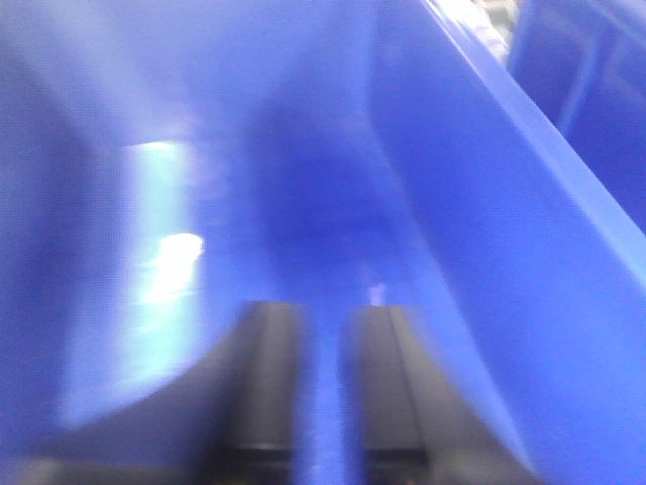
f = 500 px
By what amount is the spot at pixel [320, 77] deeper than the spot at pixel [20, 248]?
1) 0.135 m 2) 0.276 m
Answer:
1
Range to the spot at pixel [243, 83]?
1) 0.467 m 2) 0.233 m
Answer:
1
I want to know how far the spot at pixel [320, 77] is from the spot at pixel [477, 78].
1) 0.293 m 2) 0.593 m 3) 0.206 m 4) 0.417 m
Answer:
3
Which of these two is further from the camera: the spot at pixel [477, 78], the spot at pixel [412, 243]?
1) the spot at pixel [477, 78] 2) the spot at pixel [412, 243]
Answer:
2
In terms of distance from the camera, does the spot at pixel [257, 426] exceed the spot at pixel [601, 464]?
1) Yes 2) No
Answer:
2
